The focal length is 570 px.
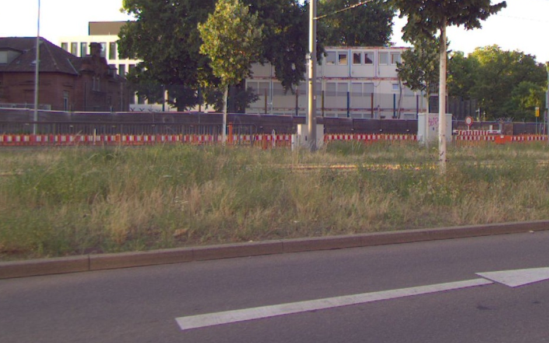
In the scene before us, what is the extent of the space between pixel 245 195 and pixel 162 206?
1275mm

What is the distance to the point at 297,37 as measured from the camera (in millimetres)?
45277

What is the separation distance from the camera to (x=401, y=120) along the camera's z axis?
4488 centimetres

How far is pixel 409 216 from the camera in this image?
777cm

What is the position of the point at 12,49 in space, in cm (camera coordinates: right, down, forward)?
(-2701, -1221, 6000)

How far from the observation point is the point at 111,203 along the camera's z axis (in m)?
7.79

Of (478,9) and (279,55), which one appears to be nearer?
(478,9)

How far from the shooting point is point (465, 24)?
10.3 metres

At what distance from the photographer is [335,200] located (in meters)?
8.80

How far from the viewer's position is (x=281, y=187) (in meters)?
9.69

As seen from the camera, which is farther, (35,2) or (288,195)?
(35,2)

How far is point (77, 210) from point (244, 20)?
52.3ft

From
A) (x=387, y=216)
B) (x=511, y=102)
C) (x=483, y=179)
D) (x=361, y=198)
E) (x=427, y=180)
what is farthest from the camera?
(x=511, y=102)

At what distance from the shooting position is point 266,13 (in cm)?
4057

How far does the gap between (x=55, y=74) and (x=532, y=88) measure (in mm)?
54873

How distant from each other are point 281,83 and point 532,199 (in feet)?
148

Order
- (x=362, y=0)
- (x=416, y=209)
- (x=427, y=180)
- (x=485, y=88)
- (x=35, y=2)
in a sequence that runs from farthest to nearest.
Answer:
1. (x=485, y=88)
2. (x=362, y=0)
3. (x=35, y=2)
4. (x=427, y=180)
5. (x=416, y=209)

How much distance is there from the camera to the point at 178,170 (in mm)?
9540

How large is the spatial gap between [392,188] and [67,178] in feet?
18.6

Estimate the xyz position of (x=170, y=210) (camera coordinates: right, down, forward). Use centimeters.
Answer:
(-118, 42, 674)

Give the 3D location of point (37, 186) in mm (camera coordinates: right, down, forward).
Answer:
(-3604, 197, 9010)

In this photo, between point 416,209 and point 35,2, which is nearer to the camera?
point 416,209

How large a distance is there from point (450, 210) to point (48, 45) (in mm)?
60758
